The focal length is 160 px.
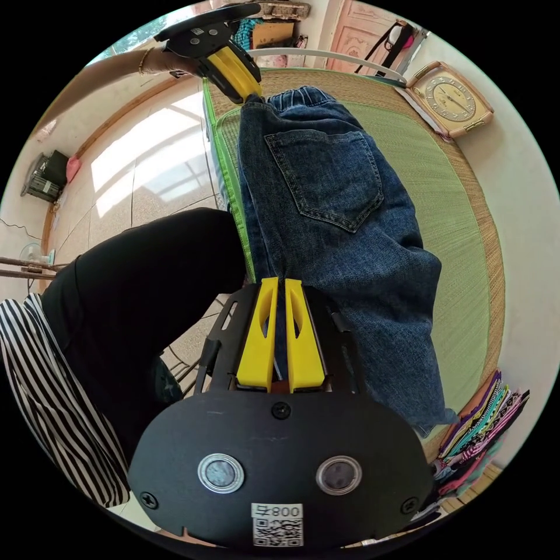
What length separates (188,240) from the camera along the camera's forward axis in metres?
0.210

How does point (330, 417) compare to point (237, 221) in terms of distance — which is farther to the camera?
point (237, 221)

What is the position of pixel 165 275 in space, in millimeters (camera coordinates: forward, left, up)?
(198, 165, 13)

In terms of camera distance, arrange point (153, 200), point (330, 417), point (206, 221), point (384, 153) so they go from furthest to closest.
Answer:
point (153, 200) > point (384, 153) > point (206, 221) > point (330, 417)

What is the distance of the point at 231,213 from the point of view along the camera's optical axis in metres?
0.241

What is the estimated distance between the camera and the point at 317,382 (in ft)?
0.194

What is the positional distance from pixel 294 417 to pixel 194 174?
49.83 inches

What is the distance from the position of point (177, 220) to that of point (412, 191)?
19.00 inches

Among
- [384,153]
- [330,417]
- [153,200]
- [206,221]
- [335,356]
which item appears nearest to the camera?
[330,417]

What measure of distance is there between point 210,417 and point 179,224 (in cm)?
24.7

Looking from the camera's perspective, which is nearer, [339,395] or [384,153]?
[339,395]

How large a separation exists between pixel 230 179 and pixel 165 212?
100.8 cm

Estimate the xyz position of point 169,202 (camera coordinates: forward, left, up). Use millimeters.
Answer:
(866, 755, 556)

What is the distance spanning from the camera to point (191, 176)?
853 millimetres

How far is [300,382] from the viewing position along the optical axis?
59 millimetres

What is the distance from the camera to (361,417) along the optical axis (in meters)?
0.041

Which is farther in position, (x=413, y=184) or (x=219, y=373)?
(x=413, y=184)

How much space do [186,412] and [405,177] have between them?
1.653 feet

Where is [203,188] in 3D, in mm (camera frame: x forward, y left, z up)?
(855, 488, 606)

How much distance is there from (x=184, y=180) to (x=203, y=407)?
4.153ft

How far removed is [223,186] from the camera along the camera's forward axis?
0.230m

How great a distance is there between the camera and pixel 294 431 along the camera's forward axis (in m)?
0.039

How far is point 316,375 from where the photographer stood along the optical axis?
6.1cm
